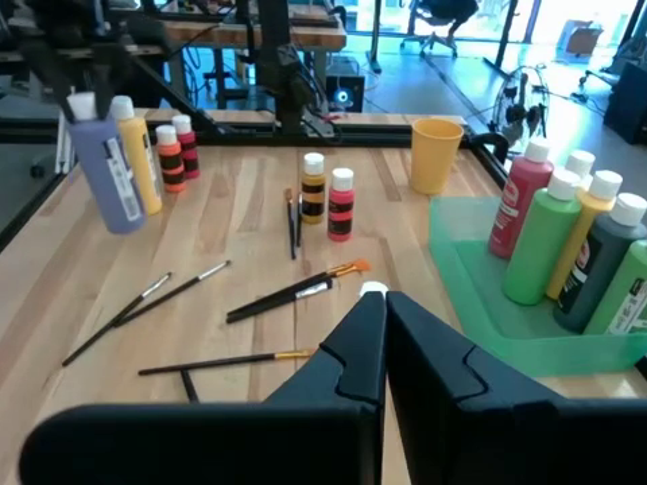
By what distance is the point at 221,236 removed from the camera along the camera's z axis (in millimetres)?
600

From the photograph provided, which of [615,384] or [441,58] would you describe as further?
[441,58]

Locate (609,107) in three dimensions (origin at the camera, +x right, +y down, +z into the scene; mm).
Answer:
(2157, -1021, 3122)

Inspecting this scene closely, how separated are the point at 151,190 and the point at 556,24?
16.984ft

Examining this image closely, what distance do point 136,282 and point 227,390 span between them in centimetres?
19.6

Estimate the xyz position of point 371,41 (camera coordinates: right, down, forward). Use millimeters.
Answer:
(481, -2019, 4308)

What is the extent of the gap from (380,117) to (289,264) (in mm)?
510

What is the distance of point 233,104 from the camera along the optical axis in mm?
2991

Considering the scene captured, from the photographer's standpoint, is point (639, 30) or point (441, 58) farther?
point (441, 58)

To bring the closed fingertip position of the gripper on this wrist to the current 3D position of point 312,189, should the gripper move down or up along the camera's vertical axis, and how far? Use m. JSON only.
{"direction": "up", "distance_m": 0.091}

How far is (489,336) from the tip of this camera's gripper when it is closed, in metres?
0.336

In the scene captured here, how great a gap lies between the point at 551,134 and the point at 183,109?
298.7 centimetres

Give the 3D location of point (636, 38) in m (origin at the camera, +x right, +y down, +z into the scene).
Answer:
(2.569, -1.675, 3.371)

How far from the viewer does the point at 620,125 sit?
9.851 ft

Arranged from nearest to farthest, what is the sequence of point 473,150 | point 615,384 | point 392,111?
point 615,384
point 473,150
point 392,111

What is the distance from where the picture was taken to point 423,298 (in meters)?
0.512

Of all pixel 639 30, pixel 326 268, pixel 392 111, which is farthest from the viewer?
pixel 639 30

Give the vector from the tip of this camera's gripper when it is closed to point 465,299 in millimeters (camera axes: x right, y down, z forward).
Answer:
(136, 44, 353)

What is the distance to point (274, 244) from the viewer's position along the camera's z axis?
590 millimetres

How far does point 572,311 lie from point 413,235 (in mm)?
231

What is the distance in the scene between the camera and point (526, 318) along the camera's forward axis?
0.488 m

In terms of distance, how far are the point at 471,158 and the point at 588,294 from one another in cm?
44.0

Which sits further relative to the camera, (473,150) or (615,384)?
(473,150)

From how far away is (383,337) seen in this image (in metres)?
0.079

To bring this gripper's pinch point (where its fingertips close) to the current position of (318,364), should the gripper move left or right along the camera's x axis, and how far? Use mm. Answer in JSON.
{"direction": "left", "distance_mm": 18}

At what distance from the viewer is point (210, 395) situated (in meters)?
0.398

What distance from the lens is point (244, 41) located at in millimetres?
1629
